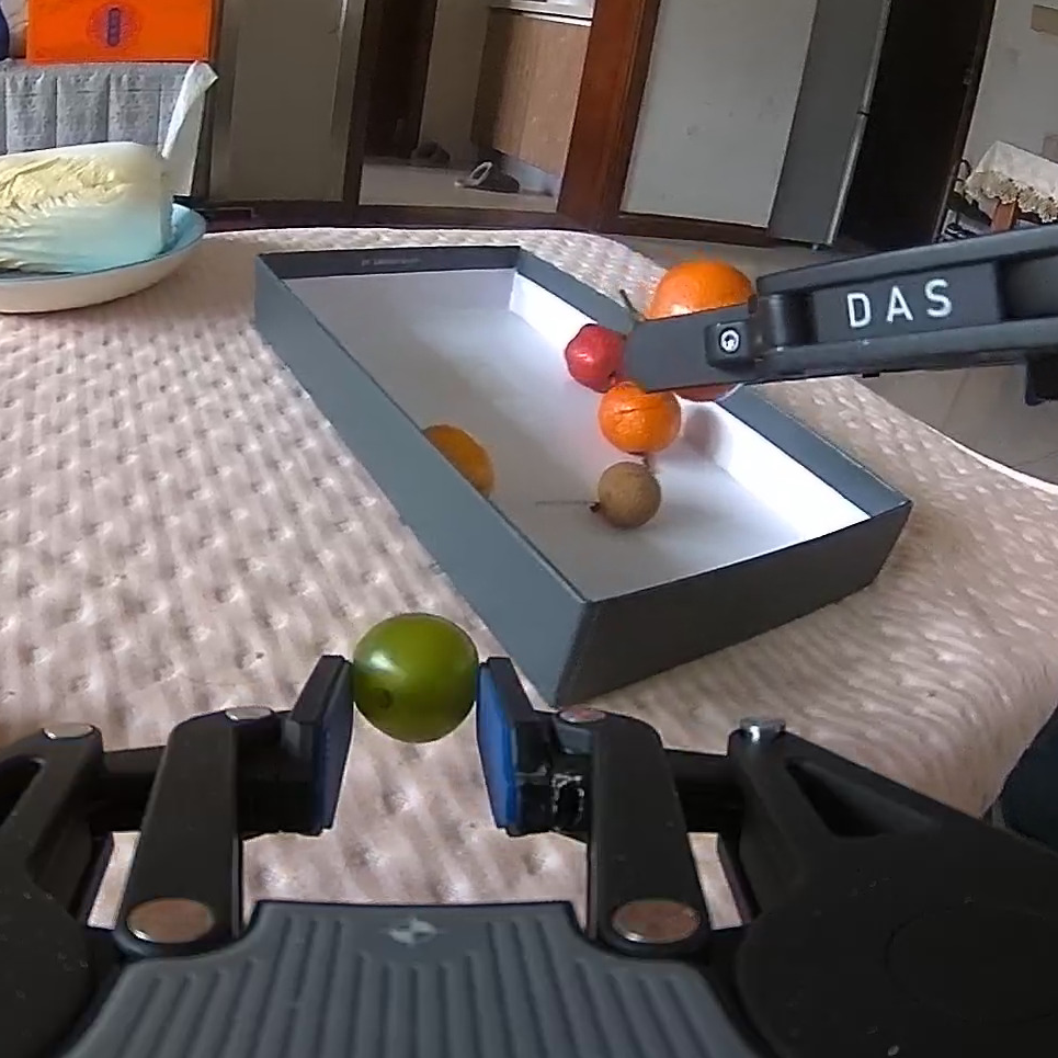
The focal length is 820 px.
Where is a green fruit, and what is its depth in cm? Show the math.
Location: (414, 667)
Edge pixels: (415, 614), (415, 742)
Size in pixels = 742 − 614 = 128 px
True size ≈ 2.4 cm
Distance from the camera = focal length × true size ÷ size in pixels = 820 × 2.4 ÷ 128 = 15.4 cm
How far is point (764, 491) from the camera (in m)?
0.351
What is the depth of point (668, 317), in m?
0.192
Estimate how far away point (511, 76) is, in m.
3.214
